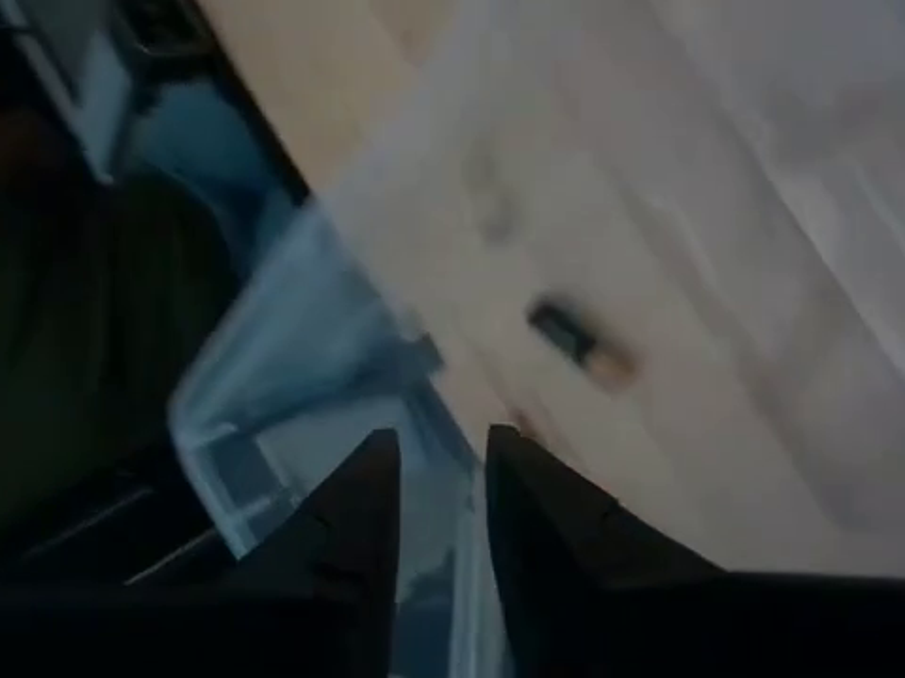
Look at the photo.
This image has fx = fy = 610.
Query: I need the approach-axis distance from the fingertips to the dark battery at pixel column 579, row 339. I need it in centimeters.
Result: Looks like 15.1 cm.
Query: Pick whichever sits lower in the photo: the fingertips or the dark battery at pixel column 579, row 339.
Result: The fingertips are lower in the photo.
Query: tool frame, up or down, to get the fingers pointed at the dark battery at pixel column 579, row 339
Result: You'd move down.
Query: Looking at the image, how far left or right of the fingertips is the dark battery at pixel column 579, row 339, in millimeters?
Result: From here, 77 mm right.
